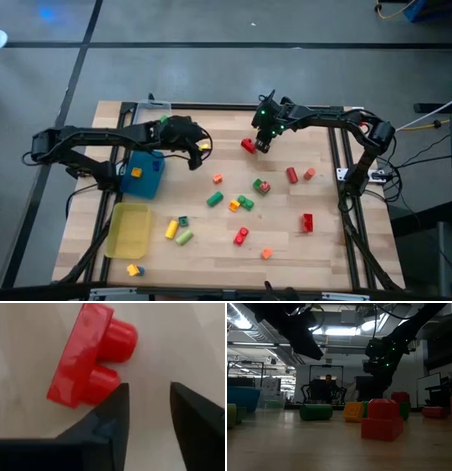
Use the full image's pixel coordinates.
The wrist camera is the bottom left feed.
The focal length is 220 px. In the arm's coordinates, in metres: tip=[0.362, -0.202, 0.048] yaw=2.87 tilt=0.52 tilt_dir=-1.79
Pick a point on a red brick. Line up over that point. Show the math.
Red brick: at (89, 354)
Going straight down, the gripper lands at: (140, 392)
Gap right in the picture ≈ -0.031 m
Gap up in the picture ≈ 0.022 m
Picture right, in the arm's axes = (cos(yaw), sin(yaw)) = (cos(2.87), sin(2.87)) = (-0.963, 0.268)
Picture up, in the arm's axes = (-sin(yaw), cos(yaw)) = (-0.268, -0.963)
Move = gap right × picture right + gap up × picture up = -0.031 × (-0.963, 0.268) + 0.022 × (-0.268, -0.963) = (0.024, -0.029) m
Target = tip + move = (0.362, -0.202) + (0.024, -0.029) = (0.386, -0.231) m
Distance to move = √(0.024² + (-0.029)²) = 0.038 m
Lined up to begin with (within 0.02 m)? 0.038 ≥ 0.02, so no
